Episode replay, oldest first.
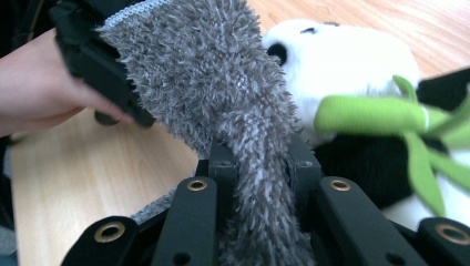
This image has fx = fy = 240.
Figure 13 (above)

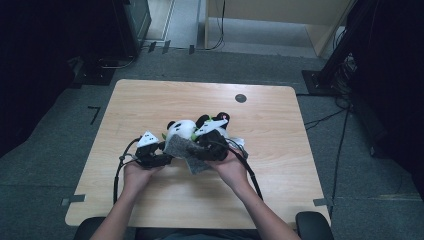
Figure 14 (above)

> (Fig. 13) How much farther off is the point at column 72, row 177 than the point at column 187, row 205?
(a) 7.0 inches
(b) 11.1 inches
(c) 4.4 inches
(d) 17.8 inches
a
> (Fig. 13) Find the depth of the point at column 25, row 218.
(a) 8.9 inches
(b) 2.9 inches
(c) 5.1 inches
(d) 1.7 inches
a
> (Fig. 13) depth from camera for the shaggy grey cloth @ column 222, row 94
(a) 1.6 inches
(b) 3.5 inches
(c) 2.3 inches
b
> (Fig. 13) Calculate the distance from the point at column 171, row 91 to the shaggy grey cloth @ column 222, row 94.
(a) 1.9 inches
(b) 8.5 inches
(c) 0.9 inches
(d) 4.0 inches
c
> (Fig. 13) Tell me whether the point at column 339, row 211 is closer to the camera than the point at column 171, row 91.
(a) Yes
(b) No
a
